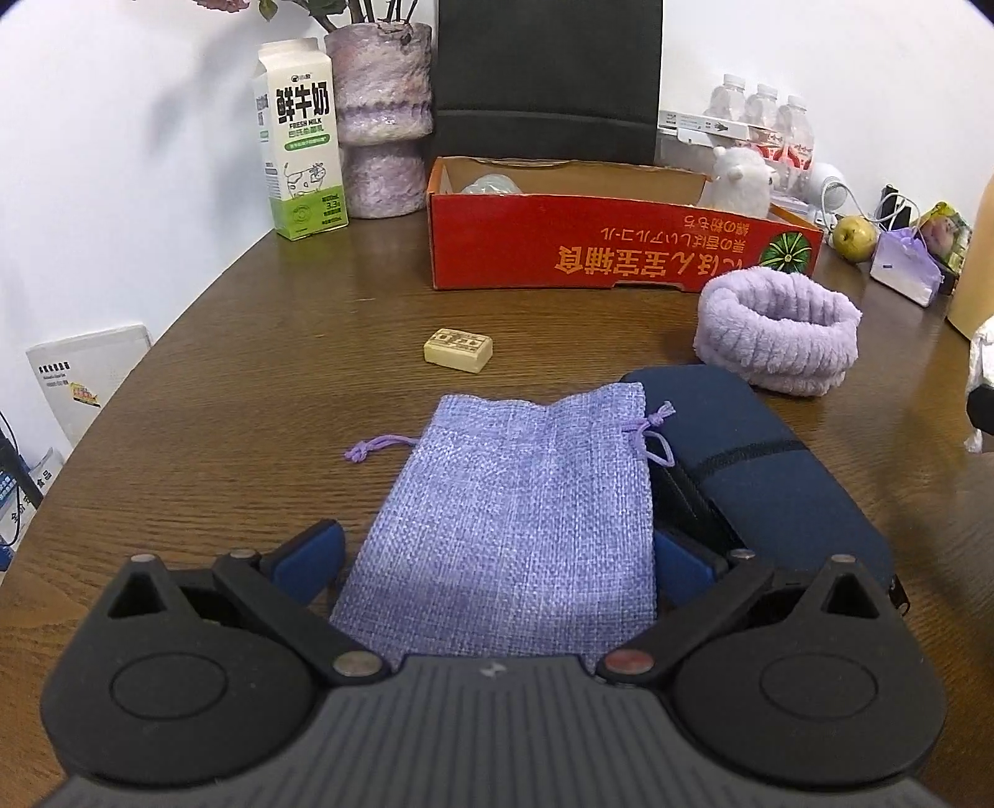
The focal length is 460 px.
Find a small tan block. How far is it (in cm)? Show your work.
Position in the image: (458, 350)
Opposite edges: (426, 342), (490, 357)
Size in the image = sqrt((490 - 426)^2 + (357 - 342)^2) = 66 px
True size: about 3.5 cm
Distance = focal length * true size / size in the image = 460 * 3.5 / 66 = 24.4 cm
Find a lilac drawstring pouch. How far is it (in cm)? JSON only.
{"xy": [516, 498], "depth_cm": 15.9}
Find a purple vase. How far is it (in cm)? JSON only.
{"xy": [383, 119], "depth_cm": 41.2}
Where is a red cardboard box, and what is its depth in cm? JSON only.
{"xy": [615, 243], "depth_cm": 30.2}
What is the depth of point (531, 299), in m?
0.309
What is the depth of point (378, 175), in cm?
46.4
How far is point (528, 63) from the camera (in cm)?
39.8
